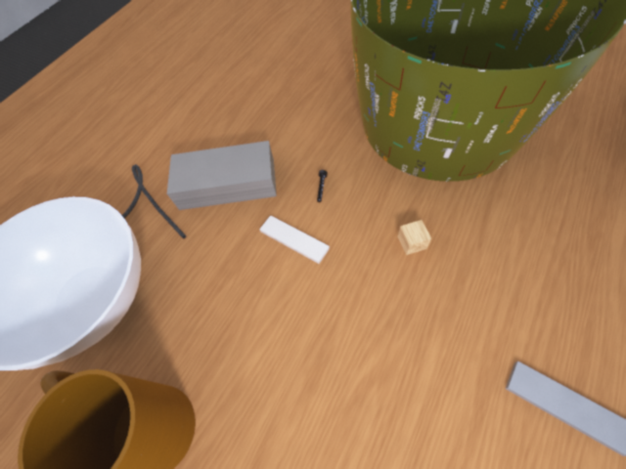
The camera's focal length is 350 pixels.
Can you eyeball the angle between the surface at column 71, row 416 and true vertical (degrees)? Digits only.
0
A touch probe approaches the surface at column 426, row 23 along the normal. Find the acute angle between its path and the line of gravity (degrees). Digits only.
82
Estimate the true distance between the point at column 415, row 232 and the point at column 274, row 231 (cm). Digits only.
15.6
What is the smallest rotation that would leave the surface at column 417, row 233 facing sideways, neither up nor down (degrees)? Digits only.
90
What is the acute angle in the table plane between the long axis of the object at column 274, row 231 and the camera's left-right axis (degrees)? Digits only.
32
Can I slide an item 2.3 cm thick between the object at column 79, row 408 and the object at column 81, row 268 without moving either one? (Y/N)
N
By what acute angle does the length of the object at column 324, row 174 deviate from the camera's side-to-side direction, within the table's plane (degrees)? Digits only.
83
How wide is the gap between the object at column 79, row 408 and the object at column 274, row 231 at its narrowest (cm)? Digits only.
17.8
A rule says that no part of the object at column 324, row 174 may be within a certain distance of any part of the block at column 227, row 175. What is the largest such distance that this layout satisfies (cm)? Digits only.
5.1
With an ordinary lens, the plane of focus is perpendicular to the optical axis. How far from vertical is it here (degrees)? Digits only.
61
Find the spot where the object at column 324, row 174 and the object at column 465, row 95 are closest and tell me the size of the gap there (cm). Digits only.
7.0
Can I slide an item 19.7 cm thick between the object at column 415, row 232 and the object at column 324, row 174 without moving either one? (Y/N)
N
